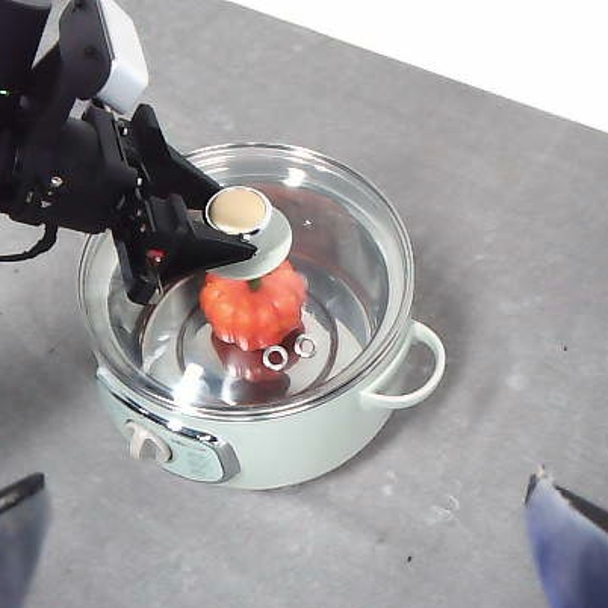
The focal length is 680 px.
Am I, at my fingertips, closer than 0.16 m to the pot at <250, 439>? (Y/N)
N.
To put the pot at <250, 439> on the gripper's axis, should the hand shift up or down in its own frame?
down
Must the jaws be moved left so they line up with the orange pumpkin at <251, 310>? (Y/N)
Y.
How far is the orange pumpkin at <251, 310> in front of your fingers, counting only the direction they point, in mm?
372
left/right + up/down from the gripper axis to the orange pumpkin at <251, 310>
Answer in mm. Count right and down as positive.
-28, 77
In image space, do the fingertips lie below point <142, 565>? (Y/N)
N.
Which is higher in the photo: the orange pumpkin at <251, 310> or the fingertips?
The orange pumpkin at <251, 310>.
